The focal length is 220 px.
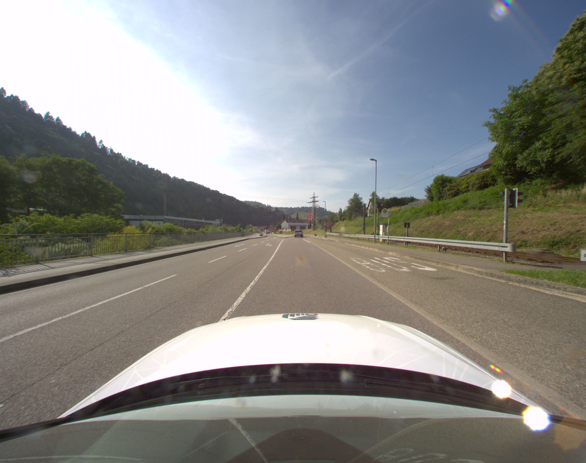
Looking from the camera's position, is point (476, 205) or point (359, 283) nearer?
point (359, 283)

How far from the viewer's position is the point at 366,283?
6230mm

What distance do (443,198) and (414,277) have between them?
128 ft

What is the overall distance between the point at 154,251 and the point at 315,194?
2602 inches

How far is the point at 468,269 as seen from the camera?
24.1 feet

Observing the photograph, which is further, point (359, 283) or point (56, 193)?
point (56, 193)

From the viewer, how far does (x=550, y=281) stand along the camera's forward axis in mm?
5315

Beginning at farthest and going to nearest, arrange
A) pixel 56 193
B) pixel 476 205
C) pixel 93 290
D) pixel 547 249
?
pixel 56 193, pixel 476 205, pixel 547 249, pixel 93 290

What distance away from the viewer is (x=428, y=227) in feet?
100

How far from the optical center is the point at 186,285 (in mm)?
6237

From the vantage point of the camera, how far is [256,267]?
908 cm

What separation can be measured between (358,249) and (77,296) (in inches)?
569

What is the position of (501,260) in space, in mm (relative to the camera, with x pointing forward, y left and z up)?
(8614, -8025, -1167)

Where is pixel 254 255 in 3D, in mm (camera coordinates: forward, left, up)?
(13456, 2615, -1520)

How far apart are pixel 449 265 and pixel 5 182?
91537 millimetres

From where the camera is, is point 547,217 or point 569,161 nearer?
point 547,217

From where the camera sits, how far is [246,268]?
8975 millimetres

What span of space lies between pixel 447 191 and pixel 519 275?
122ft

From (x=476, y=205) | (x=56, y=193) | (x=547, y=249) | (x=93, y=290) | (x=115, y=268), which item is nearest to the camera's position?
(x=93, y=290)

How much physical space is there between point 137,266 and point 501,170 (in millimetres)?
36950

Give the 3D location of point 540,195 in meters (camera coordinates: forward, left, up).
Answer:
(21.19, -23.56, 3.34)

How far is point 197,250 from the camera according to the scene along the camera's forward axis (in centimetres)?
1766

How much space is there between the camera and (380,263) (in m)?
9.56
